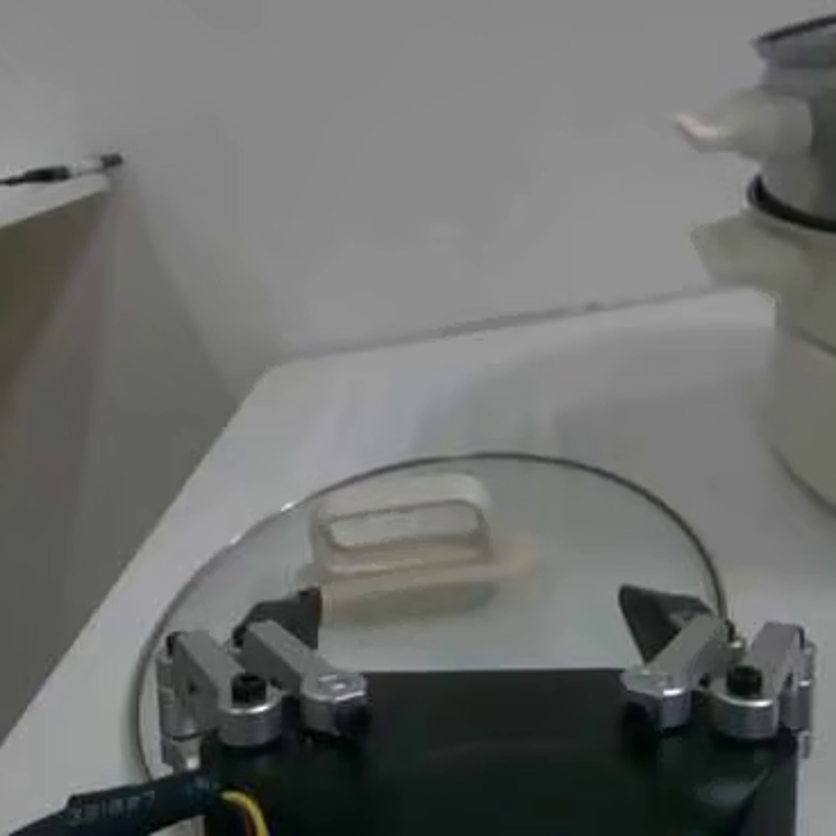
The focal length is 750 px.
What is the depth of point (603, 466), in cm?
46.2
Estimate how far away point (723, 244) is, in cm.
36.7
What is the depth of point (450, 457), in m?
0.50
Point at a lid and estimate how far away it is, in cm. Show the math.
Location: (591, 534)
Edge pixels: (206, 566), (708, 557)
Size in pixels = √((708 − 206)² + (566 − 557)²) = 502 px
True size ≈ 28.1 cm
Depth = focal length × true size / size in pixels = 750 × 28.1 / 502 = 42.0 cm
